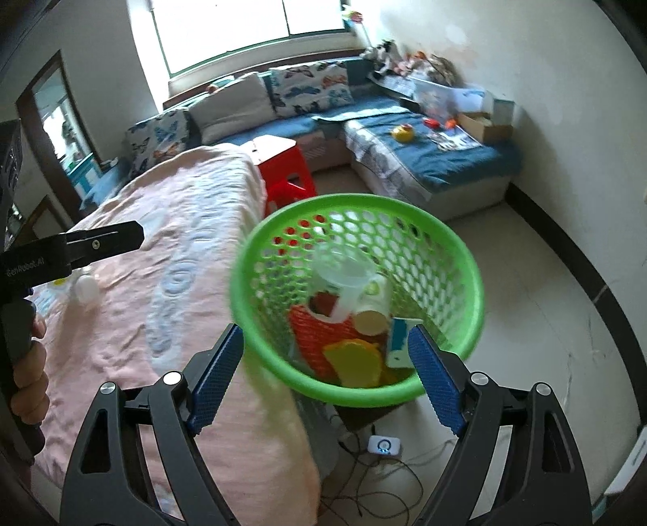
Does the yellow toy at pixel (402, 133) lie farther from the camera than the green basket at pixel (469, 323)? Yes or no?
yes

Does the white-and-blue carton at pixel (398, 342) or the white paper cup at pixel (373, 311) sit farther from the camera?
Looks like the white paper cup.

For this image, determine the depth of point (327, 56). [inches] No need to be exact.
That's 69 inches.

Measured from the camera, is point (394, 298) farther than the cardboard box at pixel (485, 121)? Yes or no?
no

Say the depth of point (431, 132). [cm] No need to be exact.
Maybe 107 centimetres.

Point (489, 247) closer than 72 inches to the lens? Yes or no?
yes

